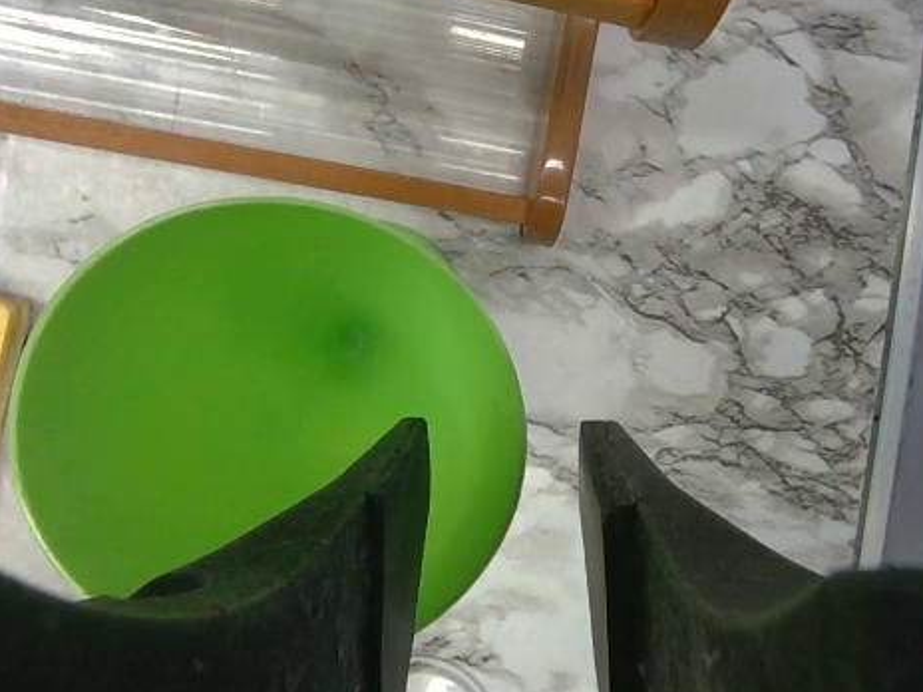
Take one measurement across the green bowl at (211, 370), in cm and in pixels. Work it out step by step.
True span ~ 8.3 cm
Edge pixels: (17, 381), (524, 429)
Apparent span = sqrt((524 - 17)**2 + (429 - 381)**2) = 509 px
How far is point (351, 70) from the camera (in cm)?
27.8
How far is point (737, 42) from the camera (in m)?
0.29
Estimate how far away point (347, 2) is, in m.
0.27
